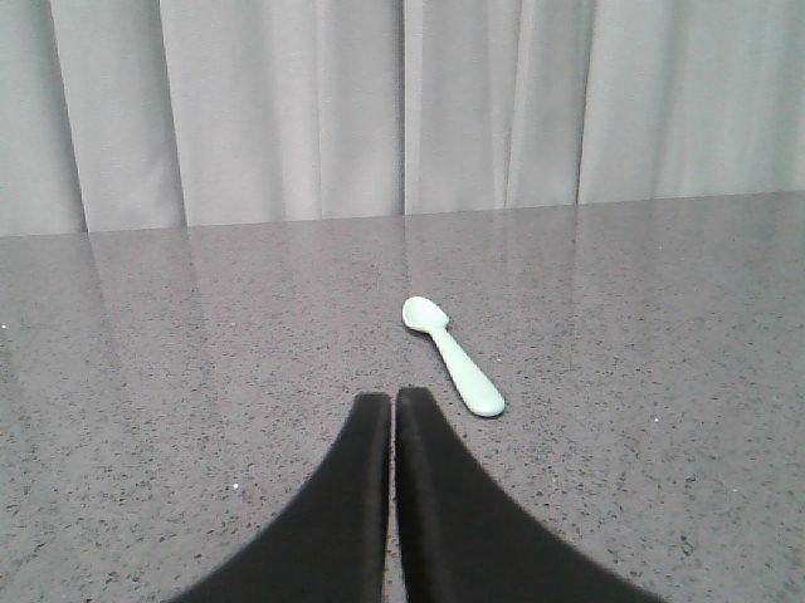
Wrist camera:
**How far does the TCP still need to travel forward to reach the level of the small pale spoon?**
Roughly 32.4 cm ahead of the tips.

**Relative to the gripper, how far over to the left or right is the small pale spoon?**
I'd say 3.2 cm to the right.

